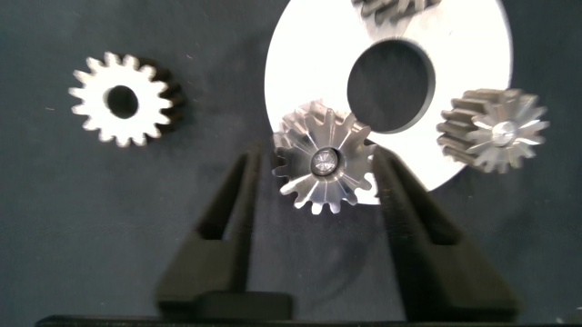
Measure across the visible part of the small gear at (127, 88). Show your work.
Actual span ~ 3.7 cm
Endpoints: (99, 128), (146, 64)
Apparent span = sqrt((146 - 99)**2 + (128 - 64)**2) = 79 px
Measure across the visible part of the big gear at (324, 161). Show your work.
Actual span ~ 4.4 cm
Endpoints: (324, 106), (324, 204)
Apparent span = 204 - 106 = 98 px
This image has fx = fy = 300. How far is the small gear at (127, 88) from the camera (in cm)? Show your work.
Depth = focal length * actual span / apparent span = 300 * 3.7 / 79 = 14.1 cm
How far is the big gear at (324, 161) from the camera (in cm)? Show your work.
Depth = focal length * actual span / apparent span = 300 * 4.4 / 98 = 13.5 cm
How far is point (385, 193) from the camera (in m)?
0.105
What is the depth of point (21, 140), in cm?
15.4
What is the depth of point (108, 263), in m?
0.179
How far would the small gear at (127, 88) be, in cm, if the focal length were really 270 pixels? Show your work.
Depth = focal length * actual span / apparent span = 270 * 3.7 / 79 = 12.6 cm
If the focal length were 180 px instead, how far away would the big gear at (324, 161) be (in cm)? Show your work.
Depth = focal length * actual span / apparent span = 180 * 4.4 / 98 = 8.1 cm
